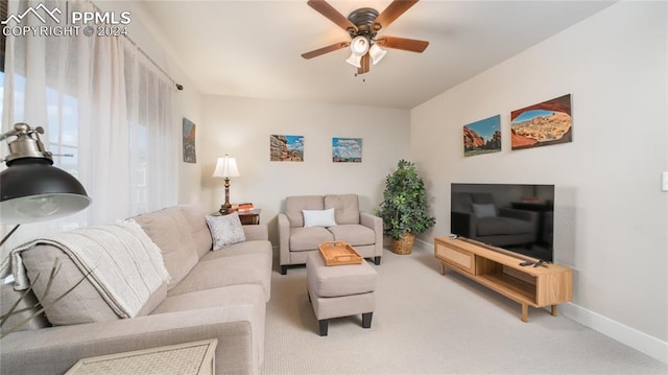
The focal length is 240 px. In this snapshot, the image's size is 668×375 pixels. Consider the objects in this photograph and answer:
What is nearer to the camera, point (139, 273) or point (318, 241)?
point (139, 273)

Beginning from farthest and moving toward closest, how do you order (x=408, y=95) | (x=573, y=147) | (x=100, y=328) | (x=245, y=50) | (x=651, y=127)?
(x=408, y=95) > (x=245, y=50) > (x=573, y=147) > (x=651, y=127) > (x=100, y=328)

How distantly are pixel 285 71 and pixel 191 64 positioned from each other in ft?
3.39

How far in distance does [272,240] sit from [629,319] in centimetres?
378

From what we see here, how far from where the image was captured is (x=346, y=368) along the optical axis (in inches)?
57.2

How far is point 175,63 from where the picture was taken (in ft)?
8.51

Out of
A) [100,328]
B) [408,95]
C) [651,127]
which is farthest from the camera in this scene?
[408,95]

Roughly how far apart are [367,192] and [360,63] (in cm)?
244

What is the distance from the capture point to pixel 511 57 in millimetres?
2484

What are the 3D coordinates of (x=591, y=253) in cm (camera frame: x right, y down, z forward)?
(205, 52, 188)

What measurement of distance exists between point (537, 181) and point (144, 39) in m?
3.73

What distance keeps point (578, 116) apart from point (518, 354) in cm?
192

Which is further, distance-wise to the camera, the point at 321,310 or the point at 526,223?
the point at 526,223

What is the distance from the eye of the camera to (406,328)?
72.3 inches

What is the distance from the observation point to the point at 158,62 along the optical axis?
2.19 metres

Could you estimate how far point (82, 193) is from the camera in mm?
651

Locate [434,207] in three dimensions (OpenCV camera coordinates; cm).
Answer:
(158, 31, 370)

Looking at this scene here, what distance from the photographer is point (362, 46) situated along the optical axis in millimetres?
1854

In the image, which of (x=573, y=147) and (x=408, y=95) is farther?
(x=408, y=95)

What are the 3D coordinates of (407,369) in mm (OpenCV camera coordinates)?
(451, 1113, 1446)

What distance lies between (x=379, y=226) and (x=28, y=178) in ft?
10.1

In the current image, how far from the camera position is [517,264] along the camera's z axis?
2.00 meters

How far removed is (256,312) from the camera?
3.74 ft
